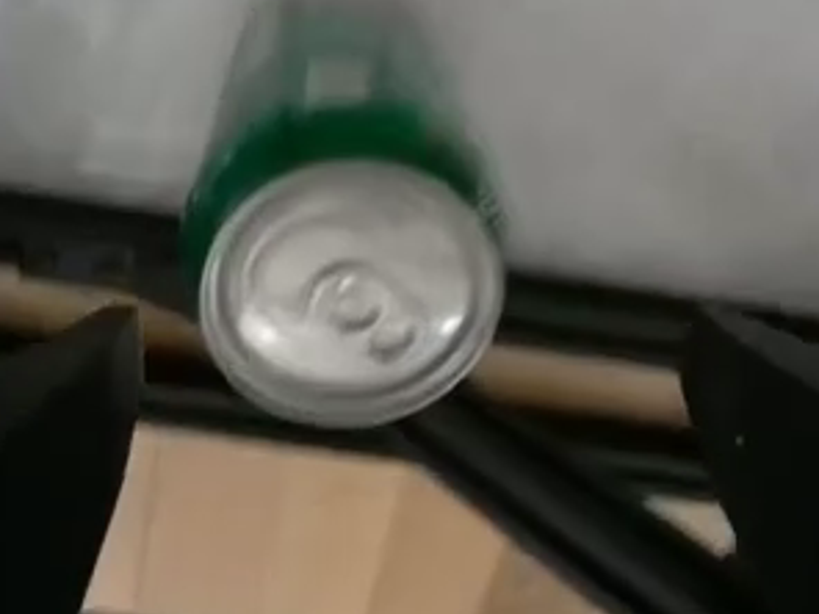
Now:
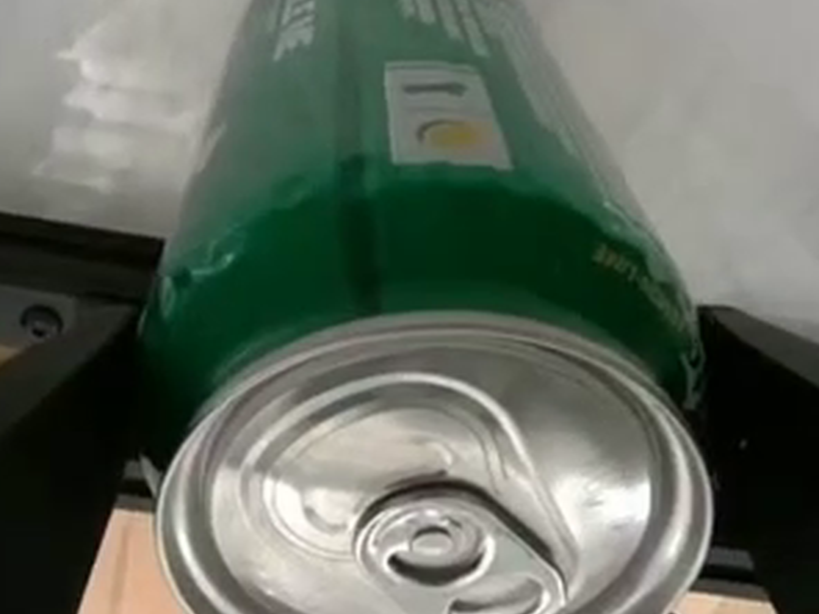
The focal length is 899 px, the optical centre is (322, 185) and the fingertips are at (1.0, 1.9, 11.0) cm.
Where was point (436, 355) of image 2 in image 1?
[342, 190]
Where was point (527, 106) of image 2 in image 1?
[396, 74]
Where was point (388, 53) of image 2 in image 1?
[312, 51]
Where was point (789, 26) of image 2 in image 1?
[632, 60]
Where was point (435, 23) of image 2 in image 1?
[345, 37]
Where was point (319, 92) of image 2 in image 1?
[272, 75]
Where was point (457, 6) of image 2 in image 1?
[362, 30]
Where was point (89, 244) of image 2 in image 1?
[139, 218]
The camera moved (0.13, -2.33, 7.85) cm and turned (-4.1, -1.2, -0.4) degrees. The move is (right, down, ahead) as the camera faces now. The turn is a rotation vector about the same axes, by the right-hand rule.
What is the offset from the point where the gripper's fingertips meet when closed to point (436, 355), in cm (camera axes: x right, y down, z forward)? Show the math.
In image 1: (342, 190)
Lens distortion: small
With the camera's turn undone = (342, 190) rotated by (4.1, 1.2, 0.4) degrees = (361, 126)
Shift in y = 126 - 355 = -229 px
Pixels from centre = 126 - 185 = -59 px
Depth = (focal length * move down - pixels from centre * move ahead) / shift = (899 * (-2.33) - (-59) * 7.85) / (-229) = (-2094.67 - (-463.15)) / (-229) = -1631.52 / (-229) = 7.1 cm
Right of the camera = (x - centre x) * depth / focal length = (436 - 322) * 7.1 / 899 = 0.9 cm
Down from the camera = (y - centre y) * depth / focal length = (355 - 185) * 7.1 / 899 = 1.3 cm
From the fingertips = (right, down, depth) - fingertips = (0.9, 1.3, 7.1) - (1.0, 1.9, 11.0) = (-0.1, -0.6, -3.9) cm
Between the fingers? no
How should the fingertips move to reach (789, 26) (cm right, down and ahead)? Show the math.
In image 1: (632, 60)
Lens distortion: small
With the camera's turn undone = (632, 60) rotated by (4.1, 1.2, 0.4) degrees = (658, -5)
Shift in x = 658 - 789 = -131 px
Pixels from centre = 658 - 322 = 336 px
Depth = (focal length * move right - pixels from centre * move ahead) / shift = (899 * 0.13 - 336 * 7.85) / (-131) = (116.87 - 2637.6) / (-131) = -2520.73 / (-131) = 19.2 cm
Right of the camera = (x - centre x) * depth / focal length = (789 - 322) * 19.2 / 899 = 10.0 cm
Down from the camera = (y - centre y) * depth / focal length = (26 - 185) * 19.2 / 899 = -3.4 cm
From the fingertips = (right, down, depth) - fingertips = (10.0, -3.4, 19.2) - (1.0, 1.9, 11.0) = (9.0, -5.3, 8.2) cm
Between the fingers? no
